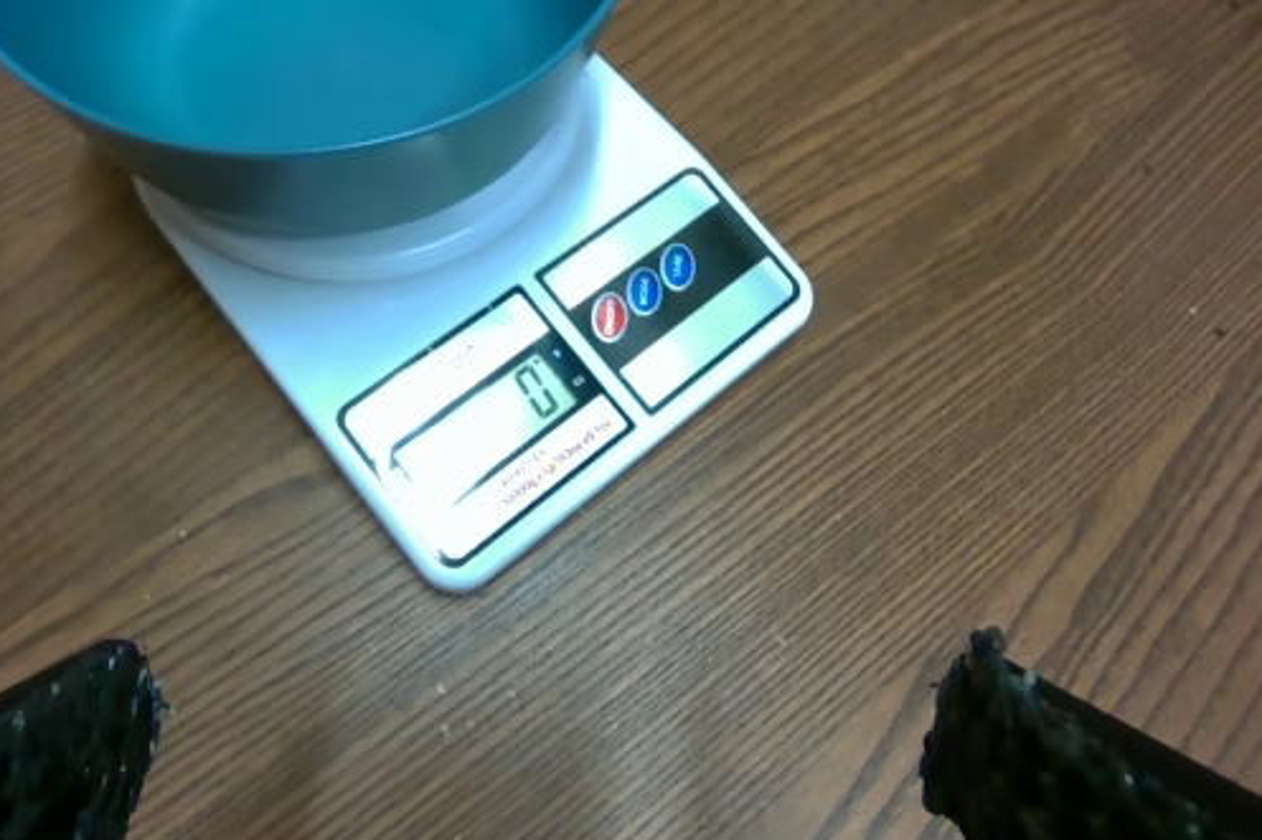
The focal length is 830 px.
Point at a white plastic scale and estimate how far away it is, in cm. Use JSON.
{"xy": [491, 374], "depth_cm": 24.0}
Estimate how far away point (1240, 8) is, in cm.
34.3
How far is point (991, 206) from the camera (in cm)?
29.8
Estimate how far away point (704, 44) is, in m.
0.317
